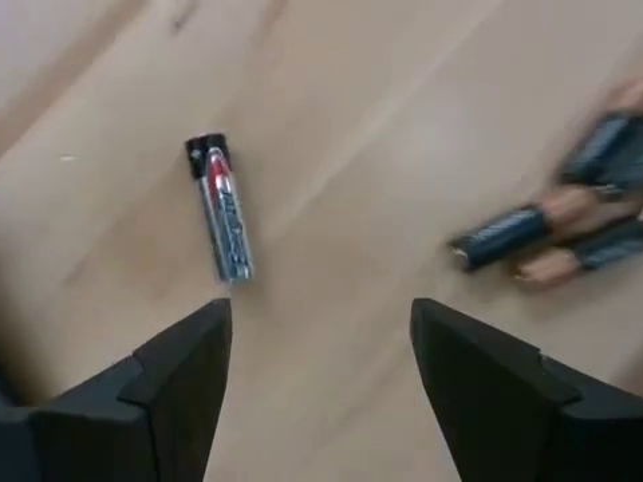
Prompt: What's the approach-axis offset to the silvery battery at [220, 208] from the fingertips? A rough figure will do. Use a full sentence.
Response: Only counting the approach direction, the silvery battery at [220, 208] is forward of the fingertip plane by 4 centimetres.

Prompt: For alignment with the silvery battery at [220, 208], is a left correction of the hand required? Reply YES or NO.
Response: YES

